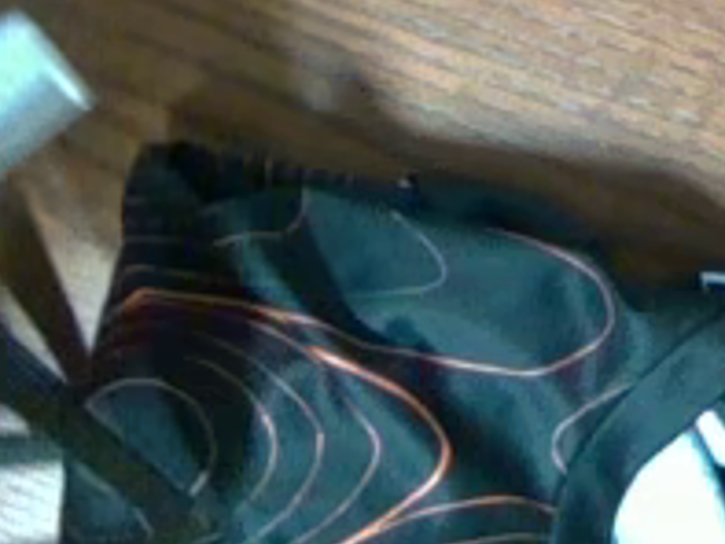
How much distance separates the camera from the point at <402, 108>?
A. 34.2cm
B. 48.0cm

A.

Report the depth value at the point at <310, 523>.
A. 16.9cm
B. 60.2cm
C. 9.0cm
D. 31.9cm

D.

Under 80cm from the camera, the point at <719, 222>?
A. No
B. Yes

B.

Looking at this photo, what's the depth of the point at <583, 468>?
A. 20.0cm
B. 30.6cm

B.

Could you estimate how far the point at <660, 395> is from the camera?
A. 29.3cm
B. 20.6cm

A.

Distance between the point at <561, 248> and the point at <583, 468> please
A. 3.0cm
B. 1.5cm
C. 0.8cm
D. 5.7cm

D.

Estimate how far from the lens the point at <601, 384> is.
A. 29.8cm
B. 16.8cm

A.

